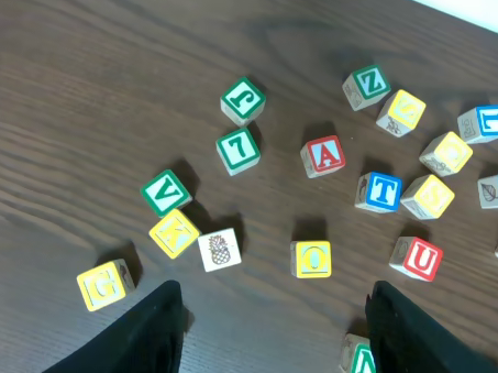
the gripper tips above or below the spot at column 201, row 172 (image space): below
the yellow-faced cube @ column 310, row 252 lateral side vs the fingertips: right
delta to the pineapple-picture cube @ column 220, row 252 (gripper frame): 4.3 cm to the left, 11.4 cm down, 16.5 cm forward
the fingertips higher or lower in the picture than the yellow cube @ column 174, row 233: lower
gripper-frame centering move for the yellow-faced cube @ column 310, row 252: 3.2 cm to the right, 12.0 cm down
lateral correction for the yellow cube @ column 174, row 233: left
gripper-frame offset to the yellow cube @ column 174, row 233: 8.0 cm to the left, 9.9 cm down, 17.0 cm forward
